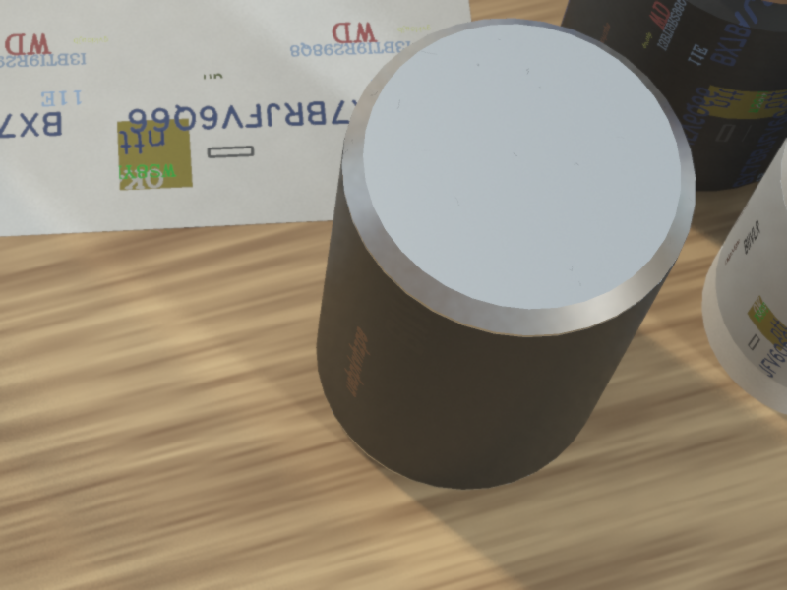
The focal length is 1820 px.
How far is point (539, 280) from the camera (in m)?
0.364
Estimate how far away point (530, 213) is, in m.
0.370
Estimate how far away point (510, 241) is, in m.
0.367
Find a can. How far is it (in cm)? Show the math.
Location: (495, 247)
Endpoints: (332, 232), (665, 278)
Size in pixels = sqrt((665 - 332)^2 + (278 - 232)^2) = 336 px
Real size ≈ 7.3 cm
Depth = focal length * real size / size in pixels = 1820 * 7.3 / 336 = 39.5 cm
